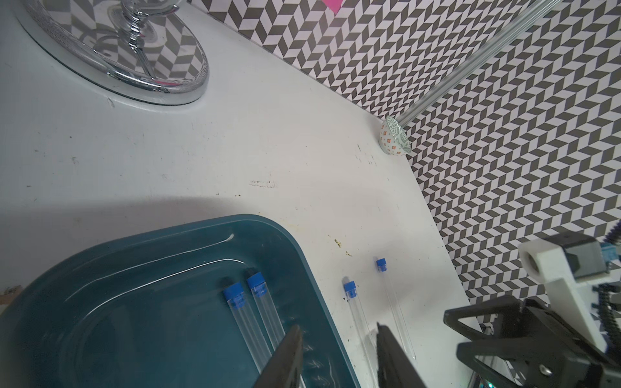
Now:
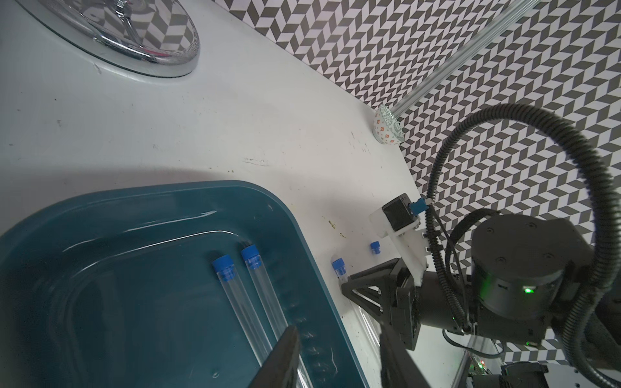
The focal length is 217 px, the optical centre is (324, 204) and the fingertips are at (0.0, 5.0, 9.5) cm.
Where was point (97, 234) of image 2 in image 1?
[109, 274]
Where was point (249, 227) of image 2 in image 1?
[256, 254]
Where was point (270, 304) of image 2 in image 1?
[275, 331]
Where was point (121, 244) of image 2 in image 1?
[132, 280]
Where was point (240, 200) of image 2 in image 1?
[247, 231]
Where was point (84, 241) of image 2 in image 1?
[96, 279]
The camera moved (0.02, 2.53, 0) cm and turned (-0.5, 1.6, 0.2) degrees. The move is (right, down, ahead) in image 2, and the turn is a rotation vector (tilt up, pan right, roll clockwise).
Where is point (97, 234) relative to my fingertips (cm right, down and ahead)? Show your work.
Same point in image 1: (109, 274)
Lens distortion: small
With the camera's turn undone = (109, 274) rotated by (0.5, -1.6, -0.2) degrees = (98, 275)
Disparity in y = 275 - 234 = 41 px
Pixels from centre = 275 - 204 = 71 px
Depth = (focal length * move down - pixels from centre * move ahead) / disparity = (217 * 2.53 - 71 * 0) / 41 = (549.01 - 0) / 41 = 549.01 / 41 = 13.4 cm
Right of the camera = (x - centre x) * depth / focal length = (97 - 324) * 13.4 / 217 = -14.0 cm
Down from the camera = (y - centre y) * depth / focal length = (234 - 204) * 13.4 / 217 = 1.9 cm
Offset = (right, down, depth) - fingertips = (-14.0, 1.9, 13.4) - (0.0, 5.0, 9.5) = (-14.0, -3.1, 3.9) cm
Between the fingers? no
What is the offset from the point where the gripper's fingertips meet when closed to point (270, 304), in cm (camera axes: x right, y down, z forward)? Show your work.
Same point in image 1: (275, 331)
Lens distortion: small
With the camera's turn undone = (275, 331) rotated by (0.5, -1.6, -0.2) degrees = (269, 329)
Disparity in y = 329 - 304 = 25 px
Pixels from centre = 329 - 204 = 125 px
Depth = (focal length * move down - pixels from centre * move ahead) / disparity = (217 * 2.53 - 125 * 0) / 25 = (549.01 - 0) / 25 = 549.01 / 25 = 22.0 cm
Right of the camera ~ -5.5 cm
Down from the camera ~ 9.5 cm
Offset = (right, down, depth) - fingertips = (-5.5, 9.5, 22.0) - (0.0, 5.0, 9.5) = (-5.5, 4.5, 12.5) cm
Between the fingers? no
